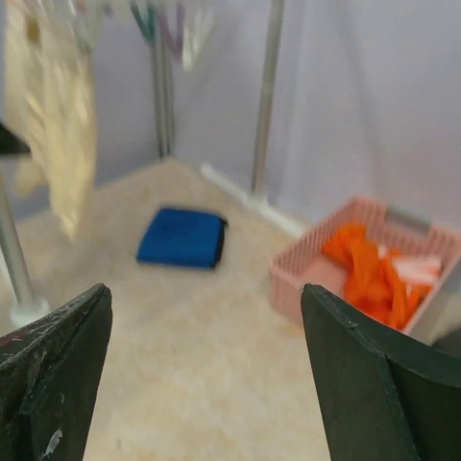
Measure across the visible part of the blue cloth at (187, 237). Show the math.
Real size ≈ 14.7 cm
Opposite edges: (145, 233), (223, 242)
Size in pixels = √((223 - 145)² + (242 - 233)²) = 79 px
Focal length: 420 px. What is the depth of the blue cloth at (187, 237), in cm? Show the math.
Depth = focal length · real size / size in pixels = 420 · 14.7 / 79 = 78.2 cm
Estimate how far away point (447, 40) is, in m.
0.589
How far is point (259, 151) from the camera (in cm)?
84.5
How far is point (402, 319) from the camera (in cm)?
60.0
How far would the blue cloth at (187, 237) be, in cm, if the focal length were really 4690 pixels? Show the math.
Depth = focal length · real size / size in pixels = 4690 · 14.7 / 79 = 872.7 cm
